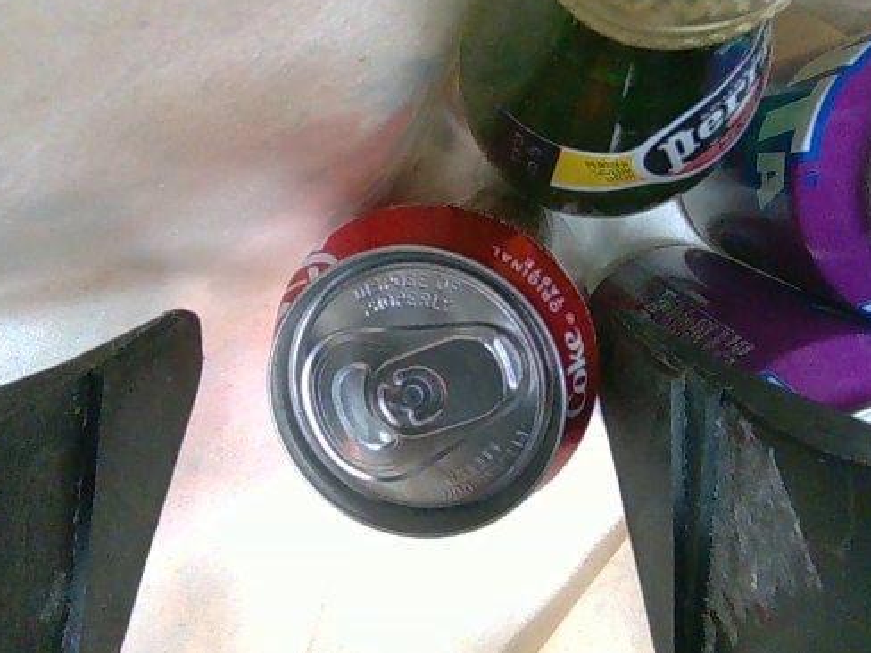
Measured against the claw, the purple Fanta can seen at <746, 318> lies right.
